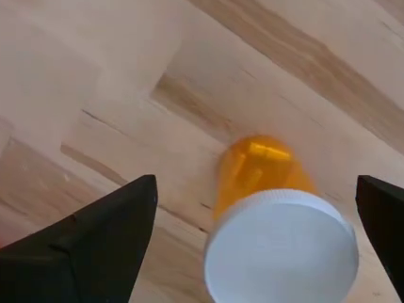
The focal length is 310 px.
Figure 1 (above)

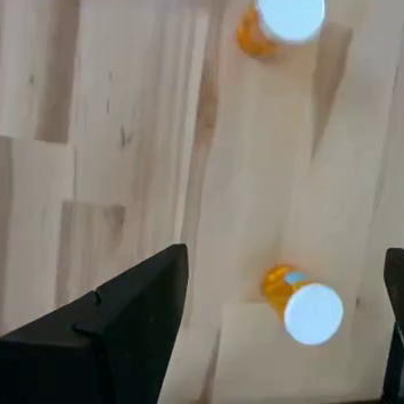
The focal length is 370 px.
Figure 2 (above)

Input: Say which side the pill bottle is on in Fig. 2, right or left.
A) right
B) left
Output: A
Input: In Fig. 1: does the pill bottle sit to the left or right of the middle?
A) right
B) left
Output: A
